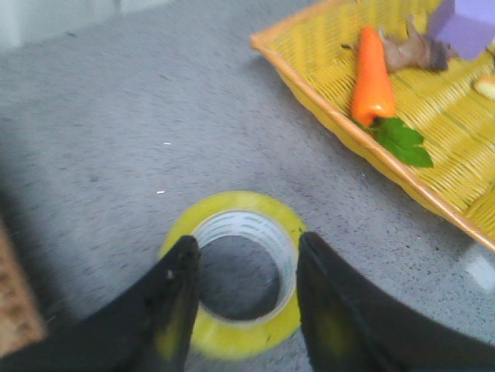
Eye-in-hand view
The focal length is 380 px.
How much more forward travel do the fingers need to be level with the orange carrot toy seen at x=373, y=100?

27.0 cm

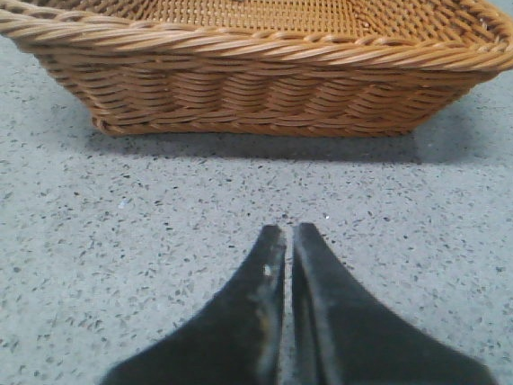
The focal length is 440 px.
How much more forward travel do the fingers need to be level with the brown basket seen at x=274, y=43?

7.8 cm

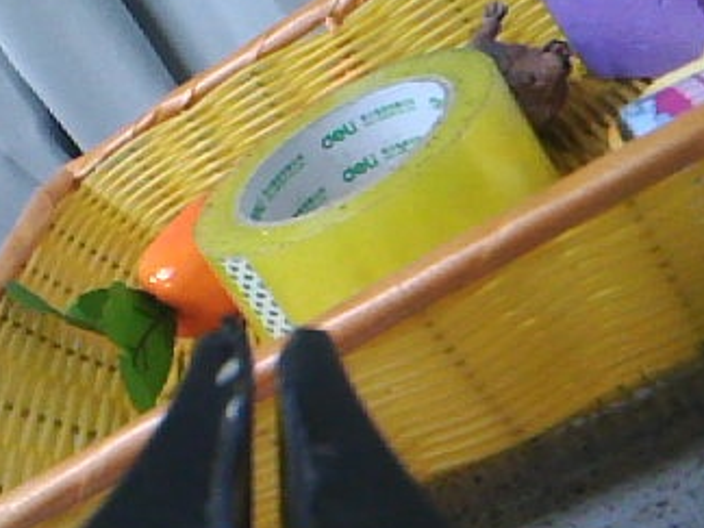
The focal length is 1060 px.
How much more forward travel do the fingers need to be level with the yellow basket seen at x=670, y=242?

8.6 cm

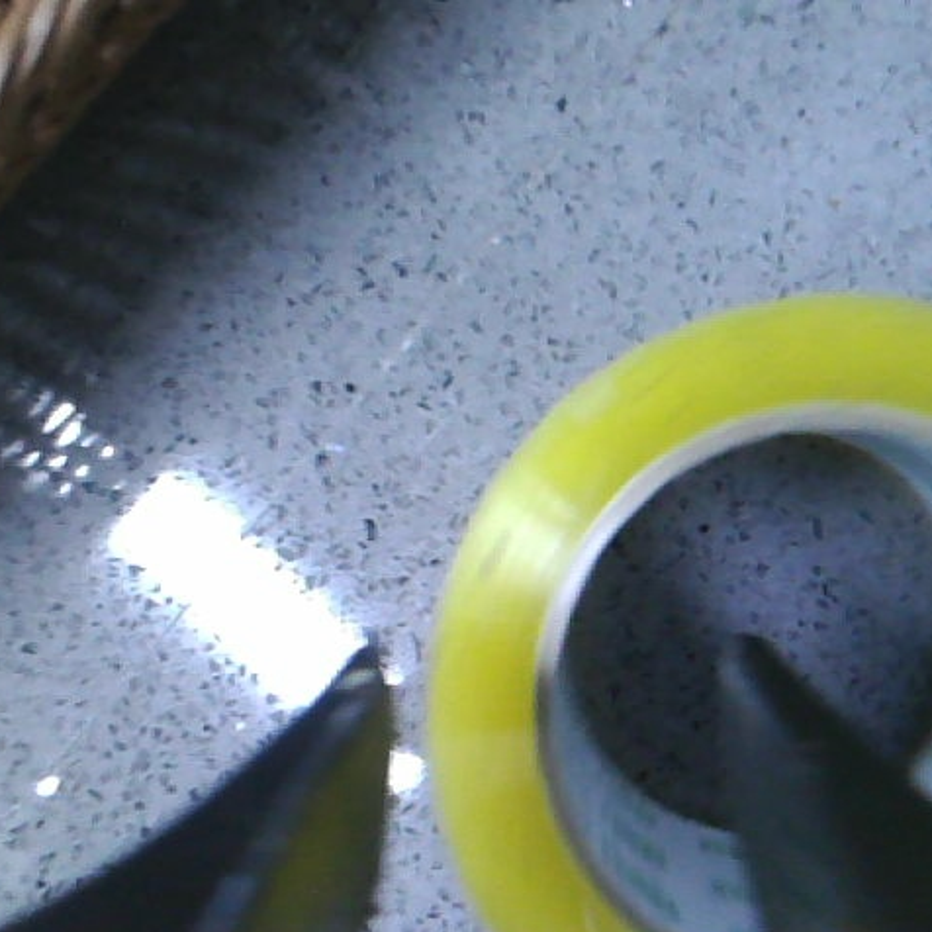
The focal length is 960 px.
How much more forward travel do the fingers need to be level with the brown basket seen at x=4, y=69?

4.6 cm

